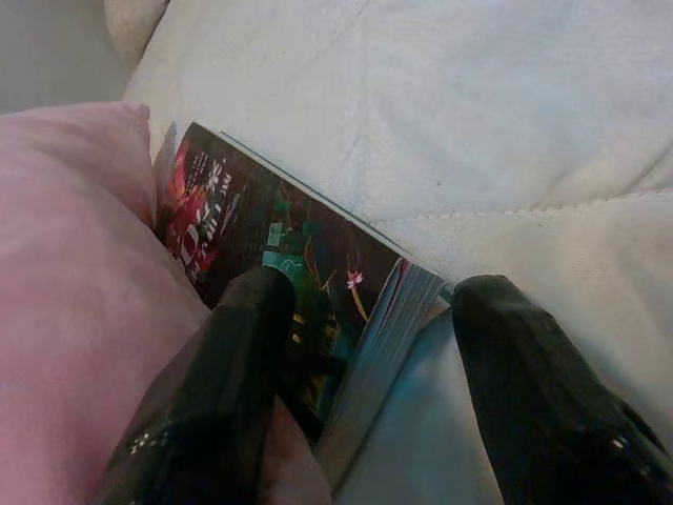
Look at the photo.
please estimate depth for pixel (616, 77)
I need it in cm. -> 9.5
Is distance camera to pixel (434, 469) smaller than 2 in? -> No
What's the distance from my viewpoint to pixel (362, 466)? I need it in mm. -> 109
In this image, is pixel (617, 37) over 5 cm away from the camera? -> Yes
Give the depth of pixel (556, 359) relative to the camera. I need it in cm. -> 6.7
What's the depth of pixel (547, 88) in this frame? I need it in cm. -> 10.6
